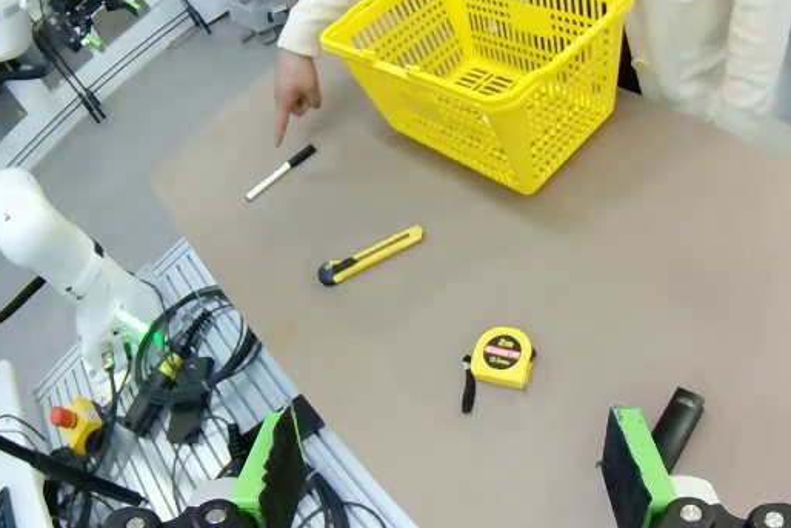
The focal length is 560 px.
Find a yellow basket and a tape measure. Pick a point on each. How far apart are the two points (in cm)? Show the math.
Yellow basket: pixel (488, 57), depth: about 85.6 cm
Tape measure: pixel (502, 356), depth: about 54.6 cm
Gap across the image: about 41.1 cm
Depth gap = 85.6 - 54.6 = 31.0 cm
Distance = sqrt(gap across the image^2 + depth gap^2) = sqrt(41.1^2 + 31.0^2) = 51.5 cm
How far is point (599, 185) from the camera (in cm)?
66.5
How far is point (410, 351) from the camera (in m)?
0.606
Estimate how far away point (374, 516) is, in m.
0.643
